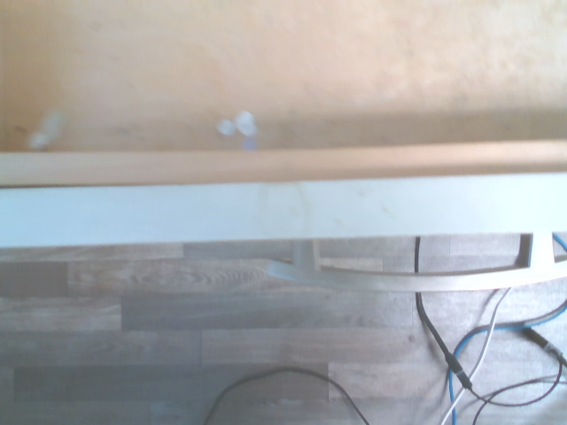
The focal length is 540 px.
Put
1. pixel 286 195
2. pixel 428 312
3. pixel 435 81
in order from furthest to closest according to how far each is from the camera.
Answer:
pixel 428 312 > pixel 435 81 > pixel 286 195

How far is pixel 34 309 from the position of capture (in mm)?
1024

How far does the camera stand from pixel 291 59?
28.4 centimetres

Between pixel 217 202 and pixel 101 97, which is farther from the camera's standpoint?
pixel 101 97

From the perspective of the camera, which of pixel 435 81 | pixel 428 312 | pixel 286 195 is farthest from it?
pixel 428 312

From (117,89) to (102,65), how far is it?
15mm

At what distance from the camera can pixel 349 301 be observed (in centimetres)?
100.9

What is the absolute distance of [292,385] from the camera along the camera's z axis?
3.343ft

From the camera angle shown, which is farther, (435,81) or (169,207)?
(435,81)

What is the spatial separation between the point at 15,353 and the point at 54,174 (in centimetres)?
98.8

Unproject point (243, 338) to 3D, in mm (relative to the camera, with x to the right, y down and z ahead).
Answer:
(-78, 247, 1016)

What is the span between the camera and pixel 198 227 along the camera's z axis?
0.179 meters

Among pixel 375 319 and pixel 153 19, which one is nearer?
pixel 153 19

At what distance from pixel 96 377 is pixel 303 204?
0.981 metres

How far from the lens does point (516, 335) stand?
1001 mm

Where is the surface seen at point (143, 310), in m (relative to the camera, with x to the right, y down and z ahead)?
(-0.267, 0.193, 1.017)

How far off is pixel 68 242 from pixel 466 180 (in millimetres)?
131

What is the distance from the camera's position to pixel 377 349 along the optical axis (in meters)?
1.011

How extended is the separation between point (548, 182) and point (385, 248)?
0.845 metres

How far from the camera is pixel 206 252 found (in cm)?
101.2

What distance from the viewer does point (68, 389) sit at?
103.0 cm

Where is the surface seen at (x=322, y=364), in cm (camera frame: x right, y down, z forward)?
(7.0, 29.5, 101.5)

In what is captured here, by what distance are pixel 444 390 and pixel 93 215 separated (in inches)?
38.05
